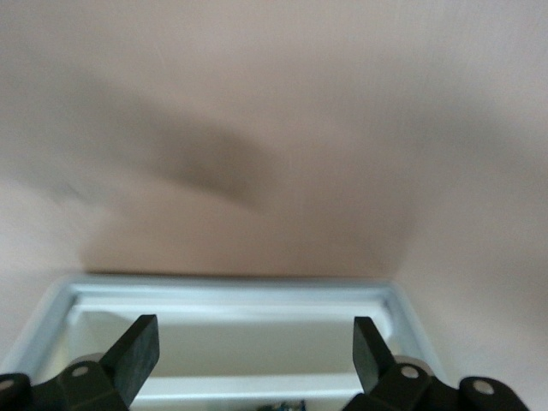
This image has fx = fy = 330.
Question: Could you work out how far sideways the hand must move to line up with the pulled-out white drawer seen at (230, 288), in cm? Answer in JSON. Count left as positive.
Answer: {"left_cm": 2.8}

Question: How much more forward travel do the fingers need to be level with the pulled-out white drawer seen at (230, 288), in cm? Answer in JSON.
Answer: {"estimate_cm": 11.3}

